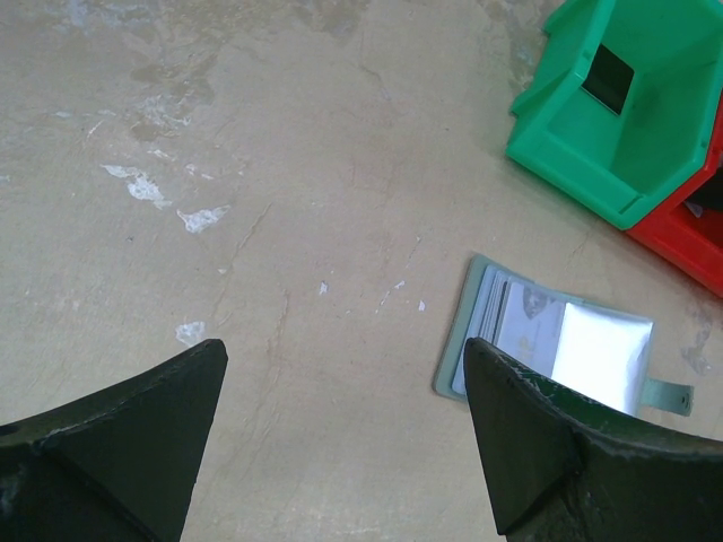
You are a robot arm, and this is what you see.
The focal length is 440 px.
**Question:** Could you estimate how far the surface at (532, 447) is from the camera, in cm? Round it.
**Answer:** 9

**Question:** depth from camera for the surface at (693, 47)
Answer in cm. Round it.
**Answer:** 36

**Question:** Tell me the depth offset from the surface at (532, 433) to the surface at (462, 245). Answer in cm. Round it.
**Answer:** 24

